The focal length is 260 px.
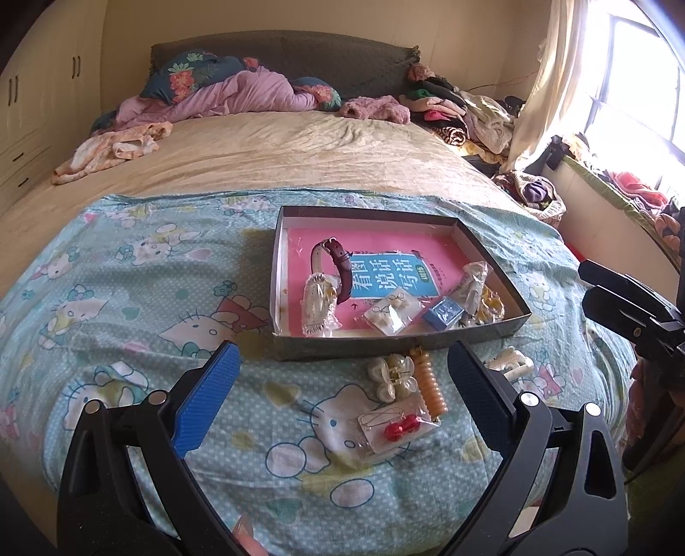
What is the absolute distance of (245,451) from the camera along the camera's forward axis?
0.534 feet

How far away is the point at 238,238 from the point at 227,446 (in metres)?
0.268

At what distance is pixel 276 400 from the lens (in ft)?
0.657

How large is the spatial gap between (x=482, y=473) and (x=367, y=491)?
0.112m

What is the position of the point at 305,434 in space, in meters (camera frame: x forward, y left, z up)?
(0.183, 0.030, -0.131)

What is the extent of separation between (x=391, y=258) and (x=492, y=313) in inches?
6.15

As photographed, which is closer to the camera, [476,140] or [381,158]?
[381,158]

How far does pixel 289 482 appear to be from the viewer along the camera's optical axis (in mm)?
153

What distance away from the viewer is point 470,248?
0.394m

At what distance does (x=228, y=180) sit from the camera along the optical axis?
49.2 cm

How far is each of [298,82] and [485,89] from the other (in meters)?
1.758

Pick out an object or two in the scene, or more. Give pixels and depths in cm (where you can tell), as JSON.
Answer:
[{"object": "beige bed", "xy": [278, 149], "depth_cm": 68.2}, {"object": "orange spiral tie", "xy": [430, 387]}, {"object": "maroon-strapped watch", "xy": [340, 267], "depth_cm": 24.6}, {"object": "cloth", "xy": [128, 299], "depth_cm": 23.9}, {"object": "shallow dark box", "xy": [488, 331], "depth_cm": 25.6}, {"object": "pearl hair clip", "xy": [392, 377], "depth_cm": 21.4}]

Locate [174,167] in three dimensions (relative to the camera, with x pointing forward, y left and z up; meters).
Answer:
(0.541, 0.431, 0.273)

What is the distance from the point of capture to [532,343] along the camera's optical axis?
278mm

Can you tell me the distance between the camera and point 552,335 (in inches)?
11.46

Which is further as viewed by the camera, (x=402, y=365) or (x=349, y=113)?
(x=349, y=113)

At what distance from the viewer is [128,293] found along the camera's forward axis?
0.803 ft

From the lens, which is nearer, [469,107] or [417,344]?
[417,344]
